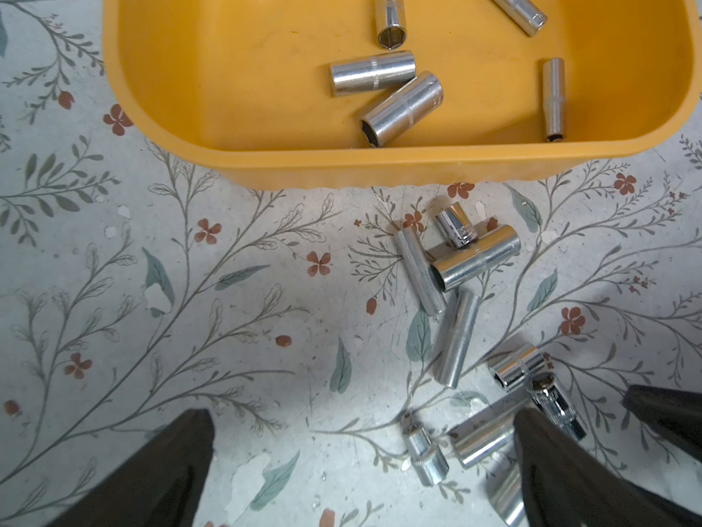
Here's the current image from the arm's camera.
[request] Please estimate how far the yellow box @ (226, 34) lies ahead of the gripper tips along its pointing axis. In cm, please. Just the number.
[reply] 16.1
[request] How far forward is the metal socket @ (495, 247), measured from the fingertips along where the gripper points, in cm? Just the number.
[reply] 9.3
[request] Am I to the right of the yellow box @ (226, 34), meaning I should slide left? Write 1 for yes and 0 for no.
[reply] 1
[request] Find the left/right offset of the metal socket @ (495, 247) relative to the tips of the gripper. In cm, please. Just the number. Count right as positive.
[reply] 6.7
